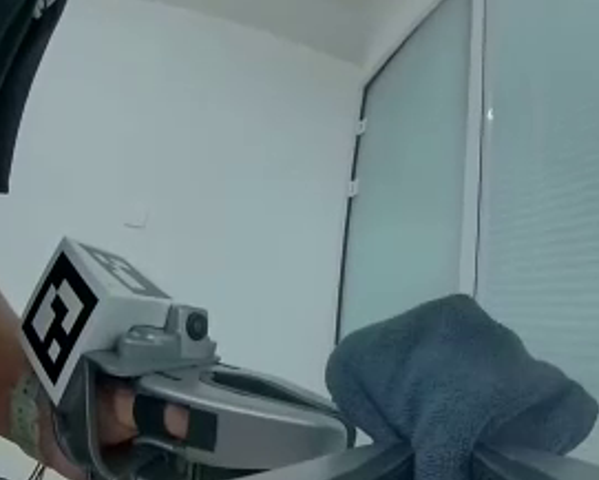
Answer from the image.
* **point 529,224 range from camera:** 0.525 metres
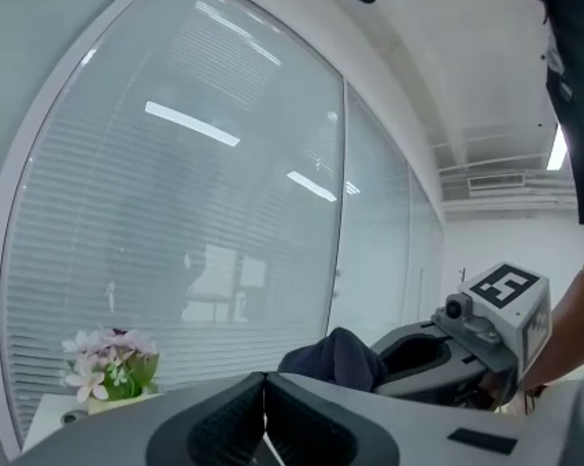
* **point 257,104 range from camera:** 0.698 metres
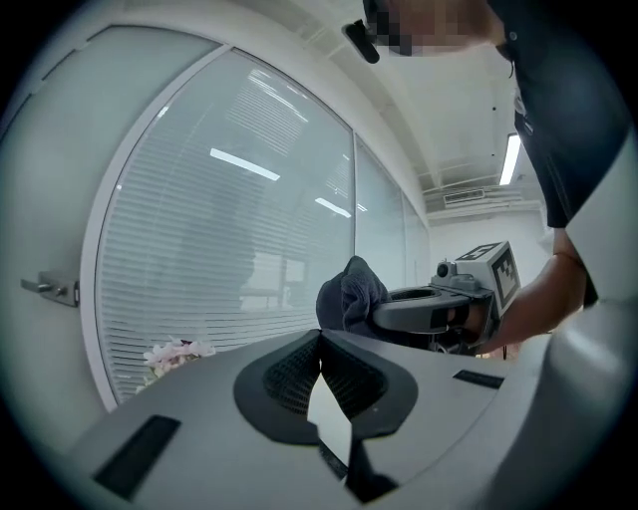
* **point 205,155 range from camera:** 0.377 metres
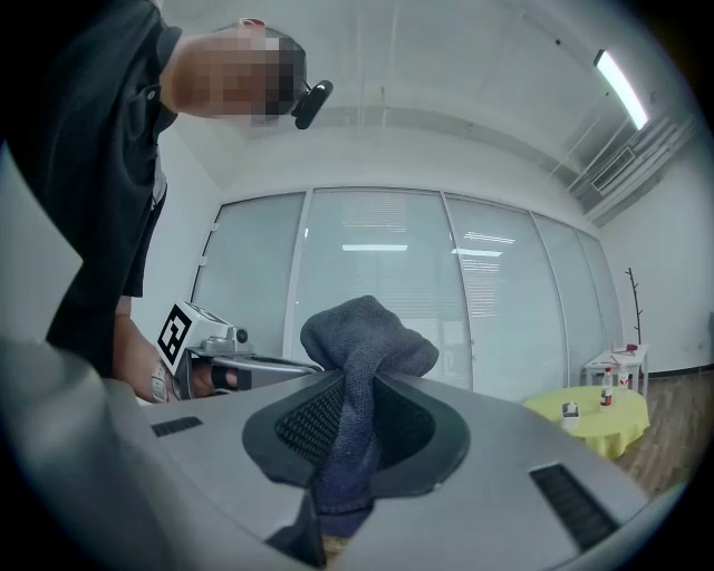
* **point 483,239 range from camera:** 1.065 metres
